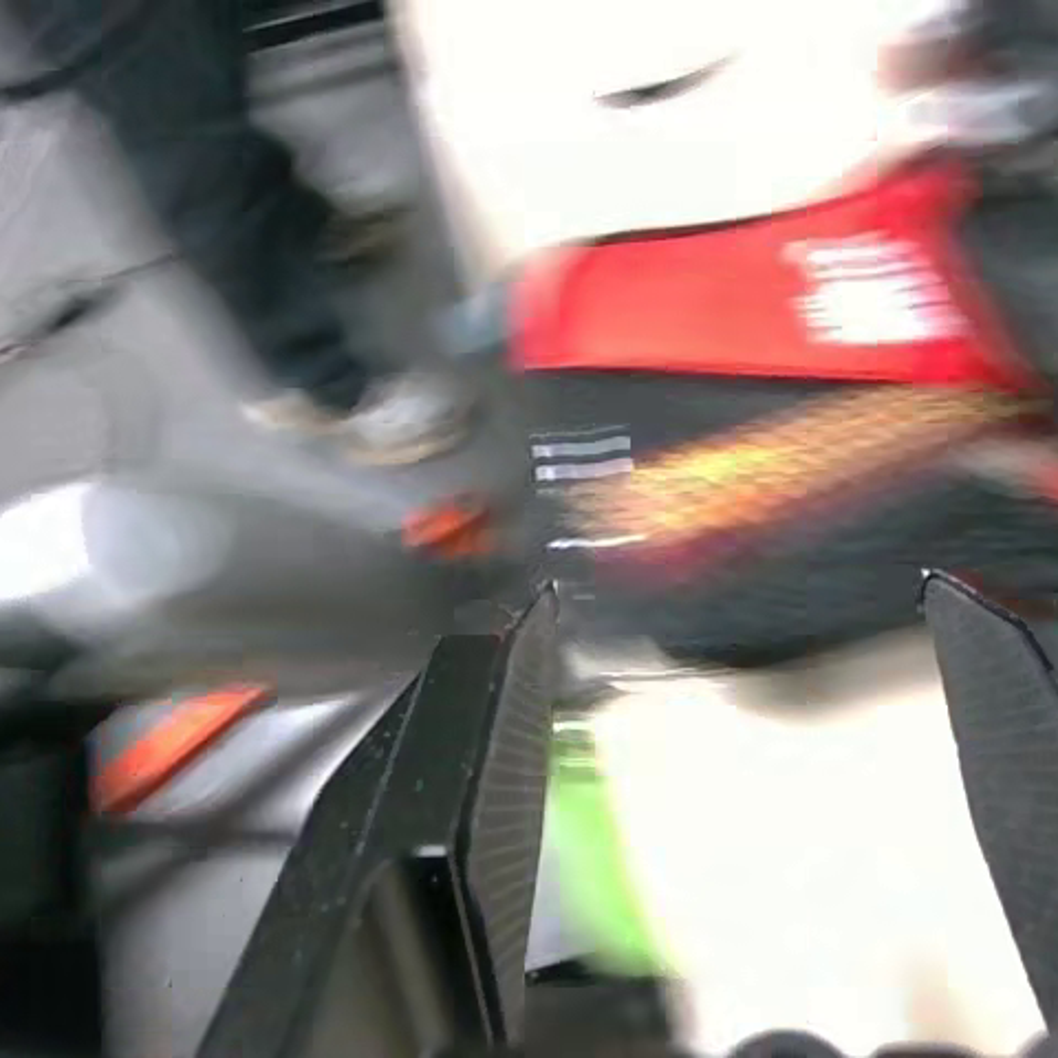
Prompt: Looking at the white logo at <873, 296>, how wide is it? Tell me briefly.
Response: I'd say 3.6 cm.

Prompt: Please tell me the depth of the white logo at <873, 296> as seen from the camera. Tell me briefly.
Response: 20.9 cm, roughly.

